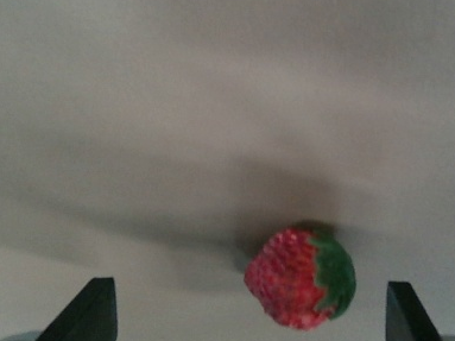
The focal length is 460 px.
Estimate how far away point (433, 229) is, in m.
0.162
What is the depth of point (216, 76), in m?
0.139
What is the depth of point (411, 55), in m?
0.134
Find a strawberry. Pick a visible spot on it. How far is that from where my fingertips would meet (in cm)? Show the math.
Where the fingertips would meet: pixel (255, 289), depth ≈ 16.4 cm
Strawberry: pixel (302, 280), depth ≈ 14.5 cm
Forward = object depth − fingertip depth = 14.5 − 16.4 = -1.9 cm
Right of the fingertips ≈ 1.6 cm
Down from the fingertips ≈ -0.9 cm
Total distance = √(forward² + right² + down²) = √((-1.9)² + 1.6² + (-0.9)²) = 2.6 cm
